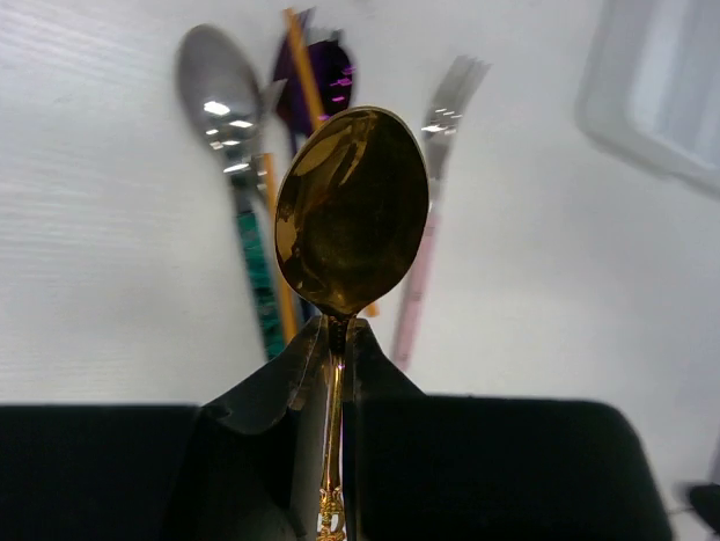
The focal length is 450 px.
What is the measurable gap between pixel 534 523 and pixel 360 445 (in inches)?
0.75

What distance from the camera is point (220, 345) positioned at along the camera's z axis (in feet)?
0.869

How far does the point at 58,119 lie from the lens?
0.681ft

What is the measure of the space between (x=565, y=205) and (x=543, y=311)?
0.295ft

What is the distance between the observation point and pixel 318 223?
126mm

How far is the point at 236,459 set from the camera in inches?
1.85

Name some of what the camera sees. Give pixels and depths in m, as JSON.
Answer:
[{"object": "gold spoon", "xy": [351, 212], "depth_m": 0.126}]

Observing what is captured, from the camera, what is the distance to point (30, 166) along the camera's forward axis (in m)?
0.206

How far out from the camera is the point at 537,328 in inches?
15.32

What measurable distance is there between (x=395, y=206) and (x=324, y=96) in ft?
0.462

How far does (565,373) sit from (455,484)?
0.439m

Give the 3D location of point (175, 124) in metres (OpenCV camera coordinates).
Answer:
(-0.095, -0.075, 0.231)

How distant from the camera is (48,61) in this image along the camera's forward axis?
0.663 feet

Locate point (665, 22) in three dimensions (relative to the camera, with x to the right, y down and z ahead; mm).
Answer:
(256, -208, 384)

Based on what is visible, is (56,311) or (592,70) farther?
(592,70)

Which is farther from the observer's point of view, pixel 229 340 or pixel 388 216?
pixel 229 340

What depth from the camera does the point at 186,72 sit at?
224 millimetres

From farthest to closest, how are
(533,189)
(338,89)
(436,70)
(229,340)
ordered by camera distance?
1. (533,189)
2. (436,70)
3. (229,340)
4. (338,89)
